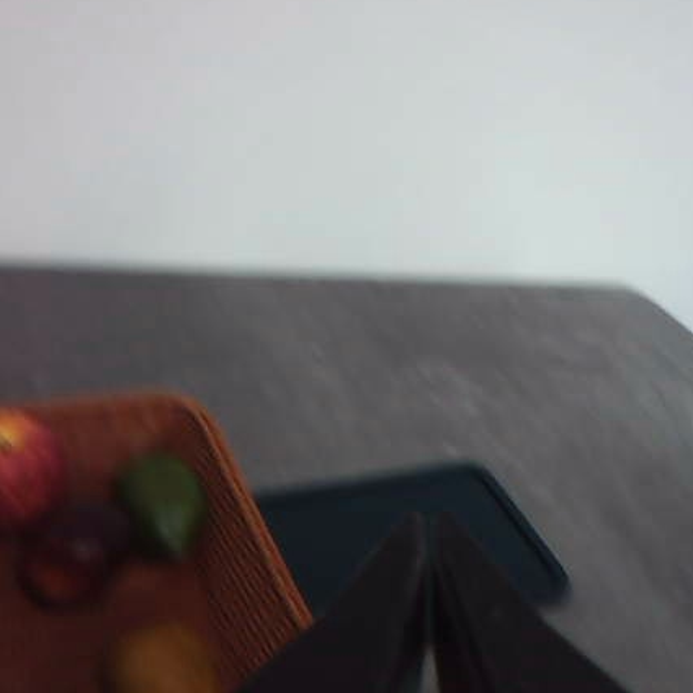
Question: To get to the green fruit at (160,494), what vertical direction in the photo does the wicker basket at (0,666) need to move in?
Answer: up

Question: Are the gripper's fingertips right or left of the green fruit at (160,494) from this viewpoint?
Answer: right

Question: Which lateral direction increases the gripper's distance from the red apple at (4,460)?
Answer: right

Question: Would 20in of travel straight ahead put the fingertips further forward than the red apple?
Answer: Yep.

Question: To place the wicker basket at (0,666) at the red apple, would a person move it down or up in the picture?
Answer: up

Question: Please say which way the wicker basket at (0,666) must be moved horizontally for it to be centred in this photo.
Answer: right

